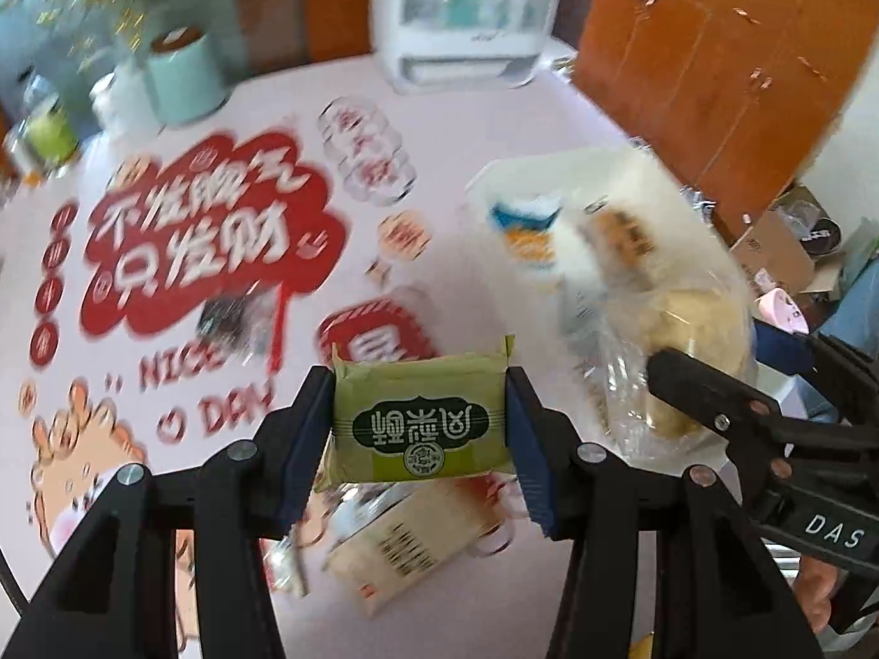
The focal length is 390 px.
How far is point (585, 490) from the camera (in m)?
0.065
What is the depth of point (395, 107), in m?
0.522
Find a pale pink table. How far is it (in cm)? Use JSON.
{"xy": [478, 152], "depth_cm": 47.7}
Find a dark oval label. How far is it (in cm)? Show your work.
Position in the image: (418, 424)
Edge pixels: (352, 429), (489, 419)
Span in pixels = sqrt((489 - 352)^2 + (429 - 419)^2) = 137 px
Actual span: about 3.9 cm
Depth = focal length * actual span / span in pixels = 390 * 3.9 / 137 = 11.1 cm
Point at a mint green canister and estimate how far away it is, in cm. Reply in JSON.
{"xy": [183, 79], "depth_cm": 43.3}
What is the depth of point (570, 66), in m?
2.099
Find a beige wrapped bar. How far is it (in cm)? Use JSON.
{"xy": [409, 543], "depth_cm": 23.1}
